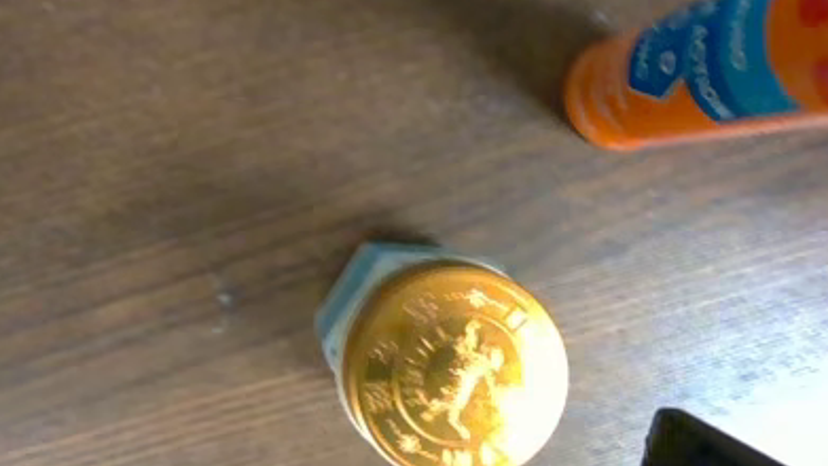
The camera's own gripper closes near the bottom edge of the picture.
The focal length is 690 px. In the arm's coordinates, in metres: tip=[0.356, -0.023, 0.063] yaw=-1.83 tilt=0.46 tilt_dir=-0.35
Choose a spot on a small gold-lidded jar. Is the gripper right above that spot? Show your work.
Small gold-lidded jar: at (443, 344)
Going straight down, the gripper lands at: (298, 346)
Error right in the image ≈ 0.023 m
Error up in the image ≈ 0.010 m
Image right, in the arm's axes = (cos(yaw), sin(yaw)) = (cos(-1.83), sin(-1.83)) = (-0.256, -0.967)
Image up, in the arm's axes = (-sin(yaw), cos(yaw)) = (0.967, -0.256)
Move = error right · image right + error up · image up = 0.023 · (-0.256, -0.967) + 0.010 · (0.967, -0.256) = (0.004, -0.025) m
Goal = tip + move = (0.356, -0.023) + (0.004, -0.025) = (0.360, -0.048) m
Length of the move = √(0.004² + (-0.025)²) = 0.025 m
Lined up (within 0.02 m)? 0.025 ≥ 0.02, so no
